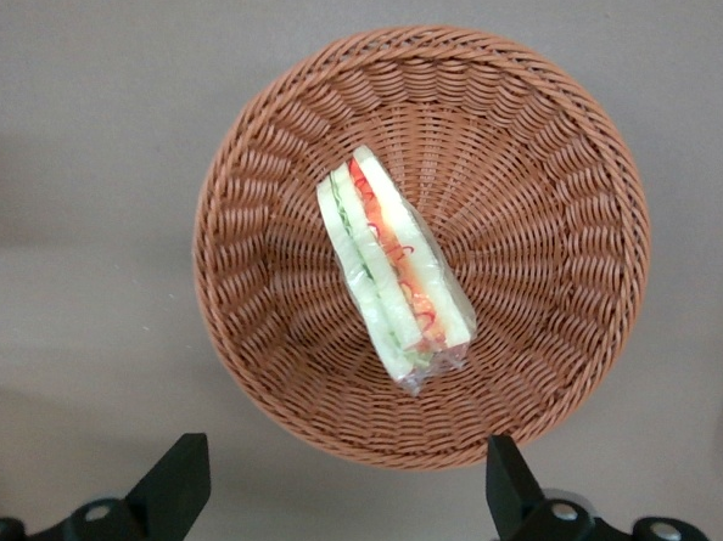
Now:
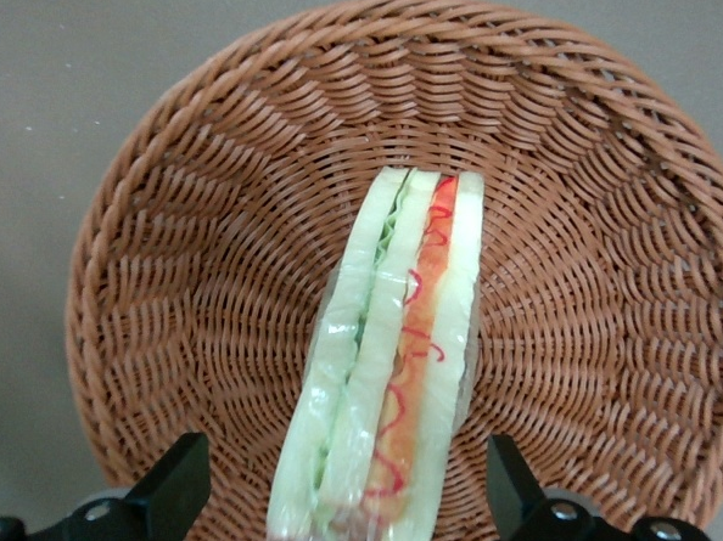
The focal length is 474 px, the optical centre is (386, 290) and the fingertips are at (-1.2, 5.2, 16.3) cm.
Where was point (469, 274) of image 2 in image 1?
[395, 201]
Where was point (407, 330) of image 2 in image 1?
[387, 252]
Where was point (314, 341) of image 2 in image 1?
[350, 291]
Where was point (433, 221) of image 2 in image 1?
[361, 190]
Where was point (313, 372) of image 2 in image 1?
[361, 305]
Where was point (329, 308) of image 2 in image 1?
[345, 273]
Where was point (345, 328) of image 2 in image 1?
[359, 276]
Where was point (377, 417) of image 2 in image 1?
[404, 299]
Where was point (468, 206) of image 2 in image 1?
[369, 167]
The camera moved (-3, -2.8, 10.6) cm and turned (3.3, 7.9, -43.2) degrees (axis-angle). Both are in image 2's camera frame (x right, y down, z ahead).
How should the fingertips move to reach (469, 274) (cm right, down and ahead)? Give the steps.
Same point in image 1: (395, 201)
Lens distortion: small
Corrected for the turn = (395, 201) rotated by (-3.3, -7.9, 43.2) degrees = (384, 233)
Shift in x = 384 - 469 = -85 px
Pixels from centre = 384 - 386 = -2 px
Depth = (focal length * move right - pixels from centre * move ahead) / shift = (474 * (-3) - (-2) * 10.6) / (-85) = (-1422 - (-21.2)) / (-85) = -1400.8 / (-85) = 16.5 cm
Right of the camera = (x - centre x) * depth / focal length = (469 - 386) * 16.5 / 474 = 2.9 cm
Down from the camera = (y - centre y) * depth / focal length = (274 - 290) * 16.5 / 474 = -0.6 cm
Offset = (right, down, depth) - fingertips = (2.9, -0.6, 16.5) - (-1.2, 5.2, 16.3) = (4.1, -5.8, 0.2) cm
Between the fingers? no
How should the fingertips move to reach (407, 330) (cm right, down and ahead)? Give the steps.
Same point in image 1: (387, 252)
Lens distortion: small
Corrected for the turn = (387, 252) rotated by (-3.3, -7.9, 43.2) degrees = (343, 264)
Shift in y = 264 - 330 = -66 px
Pixels from centre = 264 - 290 = -26 px
Depth = (focal length * move down - pixels from centre * move ahead) / shift = (474 * (-2.8) - (-26) * 10.6) / (-66) = (-1327.2 - (-275.6)) / (-66) = -1051.6 / (-66) = 15.9 cm
Right of the camera = (x - centre x) * depth / focal length = (407 - 386) * 15.9 / 474 = 0.7 cm
Down from the camera = (y - centre y) * depth / focal length = (330 - 290) * 15.9 / 474 = 1.3 cm
Offset = (right, down, depth) - fingertips = (0.7, 1.3, 15.9) - (-1.2, 5.2, 16.3) = (1.9, -3.9, -0.4) cm
Between the fingers? no
